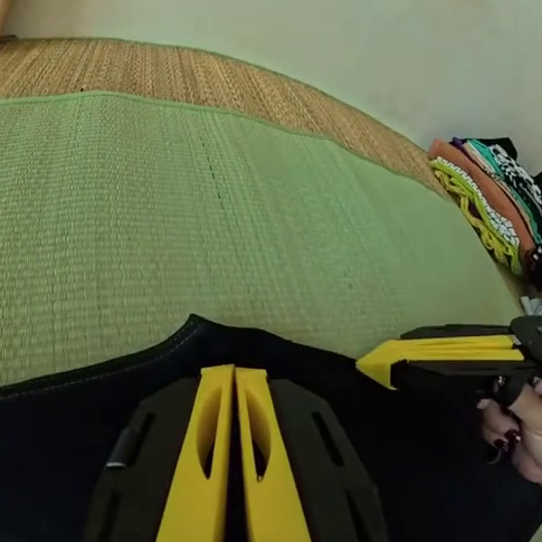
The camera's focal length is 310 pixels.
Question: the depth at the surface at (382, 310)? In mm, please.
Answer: 410 millimeters

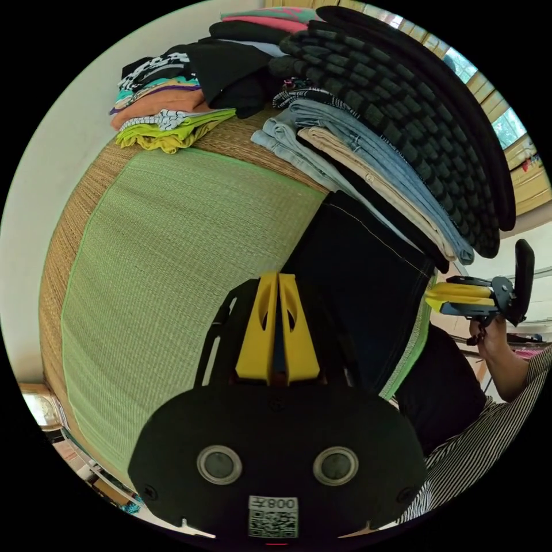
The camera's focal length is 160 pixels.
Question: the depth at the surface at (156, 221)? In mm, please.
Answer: 215 millimeters

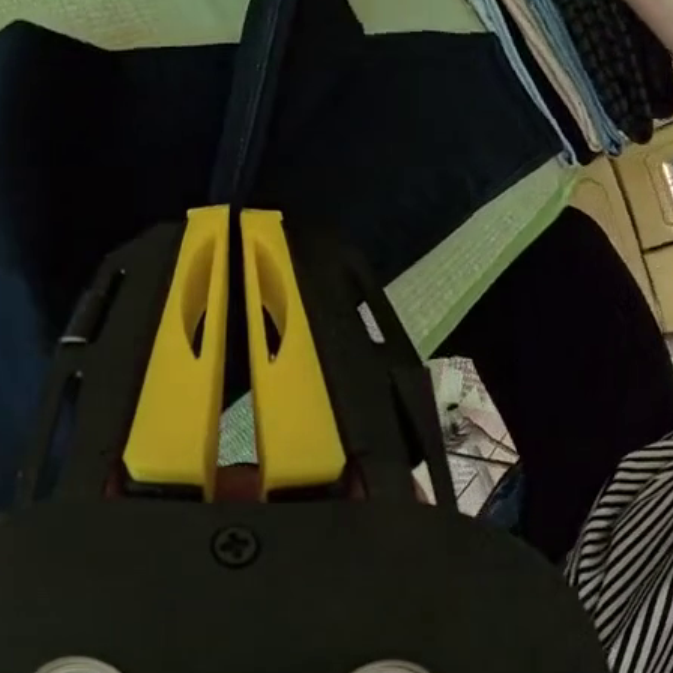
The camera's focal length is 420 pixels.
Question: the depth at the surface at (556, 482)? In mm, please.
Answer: 540 millimeters

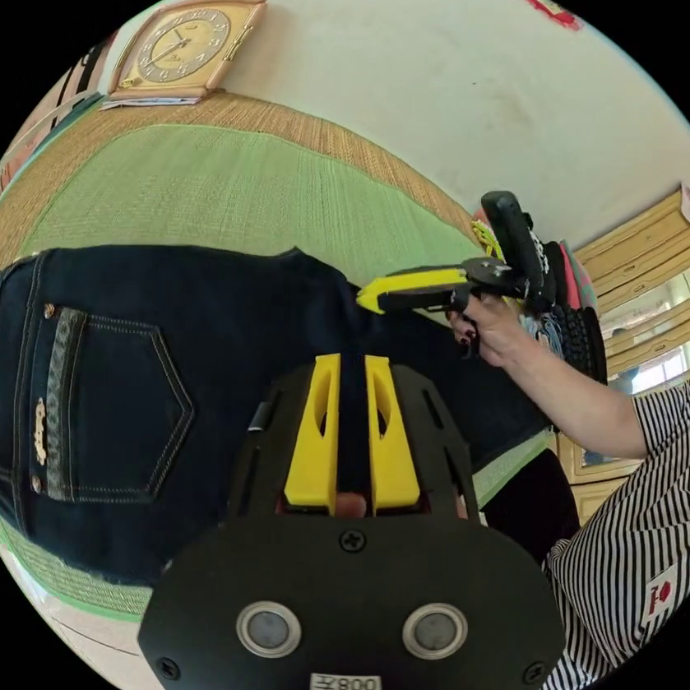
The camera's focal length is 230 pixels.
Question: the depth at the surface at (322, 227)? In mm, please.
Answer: 427 millimeters

